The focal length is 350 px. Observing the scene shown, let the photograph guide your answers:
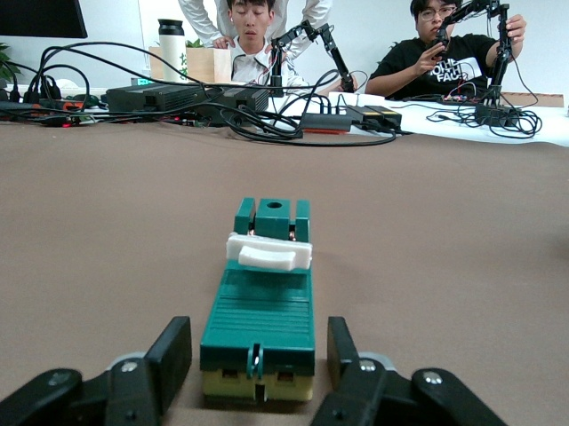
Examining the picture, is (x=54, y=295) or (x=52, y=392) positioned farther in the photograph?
(x=54, y=295)

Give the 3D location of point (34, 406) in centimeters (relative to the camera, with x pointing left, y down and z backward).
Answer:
(6.9, 5.2, -9.4)

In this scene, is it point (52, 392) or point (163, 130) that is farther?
point (163, 130)

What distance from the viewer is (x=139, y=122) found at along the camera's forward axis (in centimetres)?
65.3

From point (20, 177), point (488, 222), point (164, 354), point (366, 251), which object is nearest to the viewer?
point (164, 354)

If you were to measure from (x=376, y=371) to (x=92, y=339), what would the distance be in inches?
5.26

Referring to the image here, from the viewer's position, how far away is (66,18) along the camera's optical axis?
717mm

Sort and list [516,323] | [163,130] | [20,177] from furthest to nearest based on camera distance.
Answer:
[163,130], [20,177], [516,323]

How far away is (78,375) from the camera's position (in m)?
0.107

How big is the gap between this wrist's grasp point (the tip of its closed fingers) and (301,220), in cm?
6.6

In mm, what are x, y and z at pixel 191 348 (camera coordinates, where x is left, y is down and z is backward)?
(44, 60, -158)

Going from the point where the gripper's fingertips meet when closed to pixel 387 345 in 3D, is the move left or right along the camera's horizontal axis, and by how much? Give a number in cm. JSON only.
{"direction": "right", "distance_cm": 5.9}

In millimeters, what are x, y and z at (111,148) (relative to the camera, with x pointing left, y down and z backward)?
(244, -96, -477)

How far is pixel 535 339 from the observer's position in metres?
0.173

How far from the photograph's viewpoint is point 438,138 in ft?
2.005

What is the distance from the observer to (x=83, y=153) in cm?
45.0

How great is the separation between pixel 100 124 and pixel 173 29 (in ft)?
1.556

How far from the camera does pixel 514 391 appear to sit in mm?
145

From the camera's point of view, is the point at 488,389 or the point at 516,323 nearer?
the point at 488,389

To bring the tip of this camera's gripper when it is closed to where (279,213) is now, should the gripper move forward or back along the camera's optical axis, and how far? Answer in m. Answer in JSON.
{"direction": "forward", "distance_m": 0.024}

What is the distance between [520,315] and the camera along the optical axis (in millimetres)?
189

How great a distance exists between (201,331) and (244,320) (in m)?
0.045

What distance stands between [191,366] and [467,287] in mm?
166

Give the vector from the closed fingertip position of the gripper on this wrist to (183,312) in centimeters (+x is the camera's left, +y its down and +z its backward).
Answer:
(4.5, -1.1, -1.9)

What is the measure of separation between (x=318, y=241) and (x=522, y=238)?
0.165 meters

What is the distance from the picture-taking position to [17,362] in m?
0.151

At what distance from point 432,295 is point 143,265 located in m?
0.180
